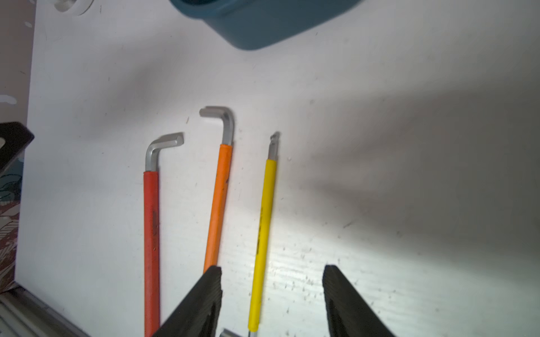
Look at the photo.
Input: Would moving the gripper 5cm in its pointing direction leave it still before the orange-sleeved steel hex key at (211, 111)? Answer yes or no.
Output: yes
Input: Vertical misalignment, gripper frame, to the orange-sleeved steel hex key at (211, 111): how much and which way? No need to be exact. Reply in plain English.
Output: 5cm up relative to the gripper axis.
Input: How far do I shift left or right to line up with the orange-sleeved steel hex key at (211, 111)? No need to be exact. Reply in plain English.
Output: About 6cm to the left.
